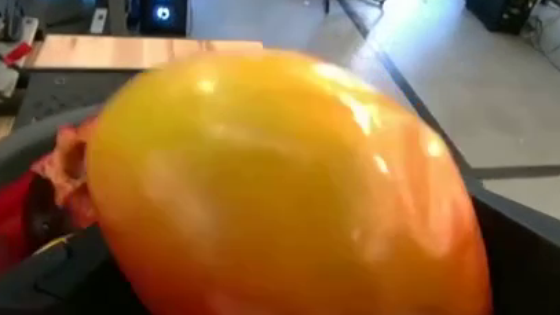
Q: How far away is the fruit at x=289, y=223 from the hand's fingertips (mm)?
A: 45
